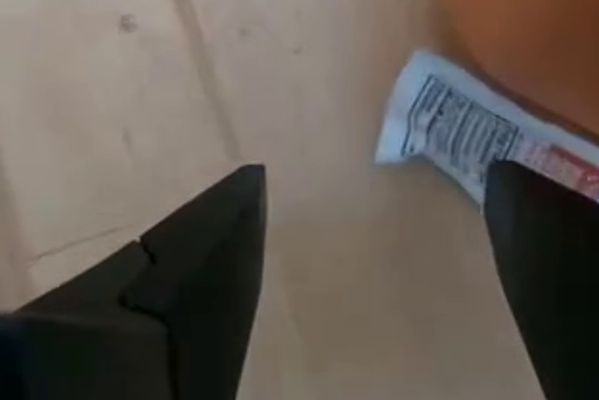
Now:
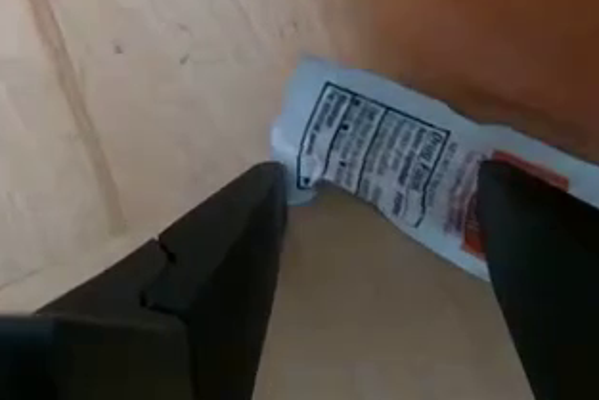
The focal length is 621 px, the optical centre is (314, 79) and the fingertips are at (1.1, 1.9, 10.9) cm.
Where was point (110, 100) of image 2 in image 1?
[235, 75]
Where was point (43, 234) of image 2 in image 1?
[178, 181]
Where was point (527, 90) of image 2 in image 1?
[570, 97]
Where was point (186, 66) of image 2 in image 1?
[299, 52]
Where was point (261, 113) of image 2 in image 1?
[358, 96]
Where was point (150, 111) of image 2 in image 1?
[267, 86]
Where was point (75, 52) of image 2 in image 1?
[208, 33]
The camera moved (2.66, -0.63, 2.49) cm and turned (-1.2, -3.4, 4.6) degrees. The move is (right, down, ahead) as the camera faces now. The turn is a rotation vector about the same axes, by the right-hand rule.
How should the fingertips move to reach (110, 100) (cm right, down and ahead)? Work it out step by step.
Same point in image 1: (235, 75)
Lens distortion: small
With the camera's turn undone = (235, 75) rotated by (1.2, 3.4, -4.6) degrees = (272, 67)
Disparity in x = 272 - 110 = 162 px
Pixels from centre = 272 - 314 = -42 px
Depth = (focal length * move right - pixels from centre * move ahead) / disparity = (621 * 2.66 - (-42) * 2.49) / 162 = (1651.86 - (-104.58)) / 162 = 1756.44 / 162 = 10.8 cm
Right of the camera = (x - centre x) * depth / focal length = (110 - 314) * 10.8 / 621 = -3.5 cm
Down from the camera = (y - centre y) * depth / focal length = (100 - 79) * 10.8 / 621 = 0.4 cm
From the fingertips = (right, down, depth) - fingertips = (-3.5, 0.4, 10.8) - (1.1, 1.9, 10.9) = (-4.6, -1.5, -0.1) cm
Is that point where the fingertips would close? maybe
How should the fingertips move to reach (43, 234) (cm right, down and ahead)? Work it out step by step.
Same point in image 1: (178, 181)
Lens distortion: small
With the camera's turn undone = (178, 181) rotated by (1.2, 3.4, -4.6) degrees = (224, 176)
Disparity in x = 224 - 43 = 181 px
Pixels from centre = 224 - 314 = -90 px
Depth = (focal length * move right - pixels from centre * move ahead) / disparity = (621 * 2.66 - (-90) * 2.49) / 181 = (1651.86 - (-224.1)) / 181 = 1875.96 / 181 = 10.4 cm
Right of the camera = (x - centre x) * depth / focal length = (43 - 314) * 10.4 / 621 = -4.5 cm
Down from the camera = (y - centre y) * depth / focal length = (234 - 79) * 10.4 / 621 = 2.6 cm
From the fingertips = (right, down, depth) - fingertips = (-4.5, 2.6, 10.4) - (1.1, 1.9, 10.9) = (-5.6, 0.7, -0.5) cm
Is that point where the fingertips would close? no
